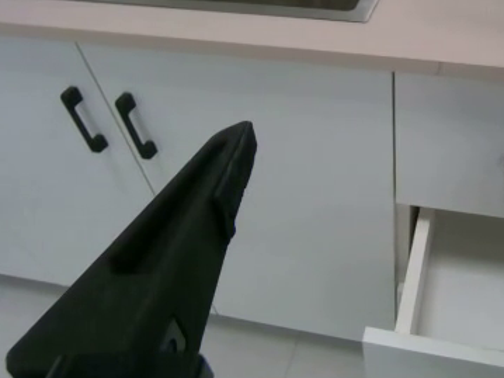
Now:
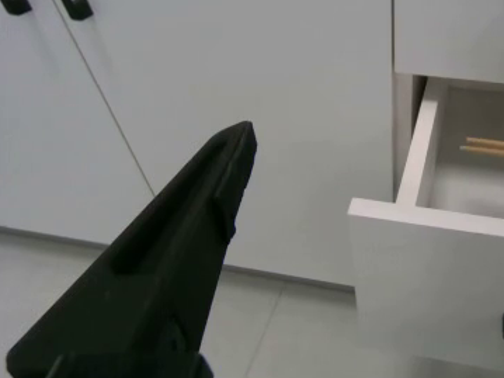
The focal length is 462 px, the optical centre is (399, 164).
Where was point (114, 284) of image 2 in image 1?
on the gripper
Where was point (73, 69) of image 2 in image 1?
[137, 184]
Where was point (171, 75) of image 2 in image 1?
hidden
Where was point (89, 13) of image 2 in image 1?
[154, 151]
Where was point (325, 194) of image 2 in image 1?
[338, 277]
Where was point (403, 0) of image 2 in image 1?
[402, 161]
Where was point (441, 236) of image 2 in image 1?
[428, 357]
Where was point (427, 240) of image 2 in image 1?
[418, 358]
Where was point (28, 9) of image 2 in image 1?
[106, 145]
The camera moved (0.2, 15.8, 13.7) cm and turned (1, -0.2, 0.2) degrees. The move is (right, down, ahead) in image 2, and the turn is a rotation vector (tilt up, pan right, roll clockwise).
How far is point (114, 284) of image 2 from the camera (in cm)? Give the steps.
In image 1: it moves with the camera, so can't triangulate
Estimated depth: about 7.6 cm
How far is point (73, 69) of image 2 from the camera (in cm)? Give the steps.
In image 1: (137, 184)
Lens distortion: small
Without the rotation = (137, 184) rotated by (-1, 0.2, -0.2) degrees = (139, 193)
Shift in y = 193 - 69 = 124 px
Pixels from centre = 193 - 164 = 29 px
Depth = (focal length * move down - pixels from centre * move ahead) / shift = (462 * 15.8 - 29 * 13.7) / 124 = (7299.6 - 397.3) / 124 = 6902.3 / 124 = 55.7 cm
